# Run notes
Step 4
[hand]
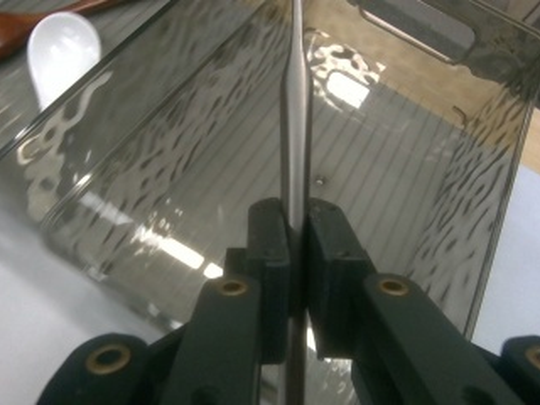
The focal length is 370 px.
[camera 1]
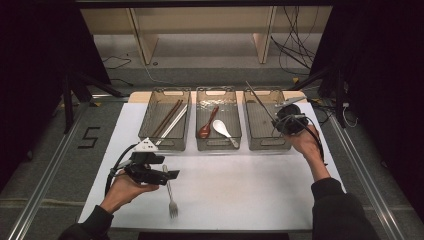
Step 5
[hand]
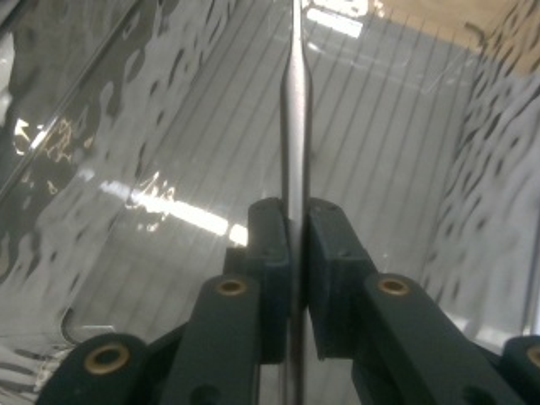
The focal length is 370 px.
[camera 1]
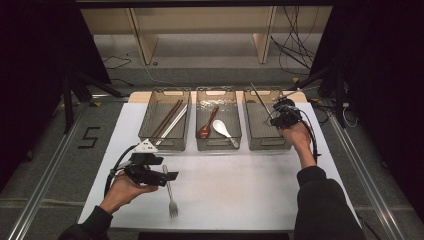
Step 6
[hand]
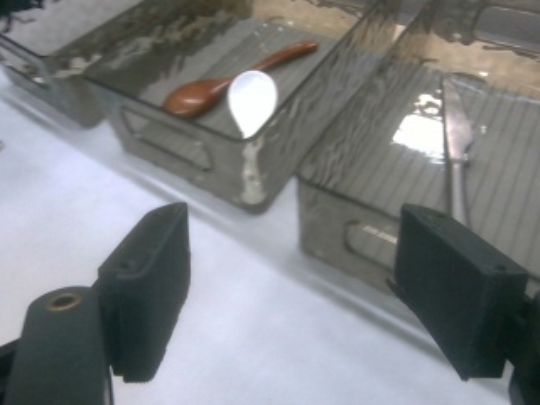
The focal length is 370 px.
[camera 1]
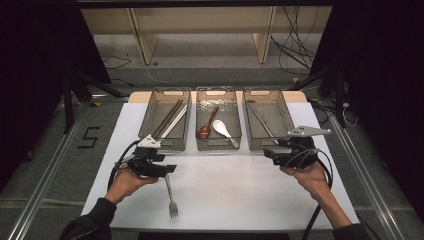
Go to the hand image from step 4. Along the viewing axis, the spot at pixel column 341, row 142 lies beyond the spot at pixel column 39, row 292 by 7.4 cm.
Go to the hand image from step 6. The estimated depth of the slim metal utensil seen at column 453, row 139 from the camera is 29.9 cm.
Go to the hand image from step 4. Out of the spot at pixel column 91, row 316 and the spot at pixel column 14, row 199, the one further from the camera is the spot at pixel column 91, row 316.
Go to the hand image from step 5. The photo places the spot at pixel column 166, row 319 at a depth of 16.8 cm.
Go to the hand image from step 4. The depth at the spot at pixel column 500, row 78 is 26.2 cm.
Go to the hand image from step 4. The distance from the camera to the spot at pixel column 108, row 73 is 16.5 cm.
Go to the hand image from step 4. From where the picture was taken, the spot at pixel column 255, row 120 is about 25.4 cm away.
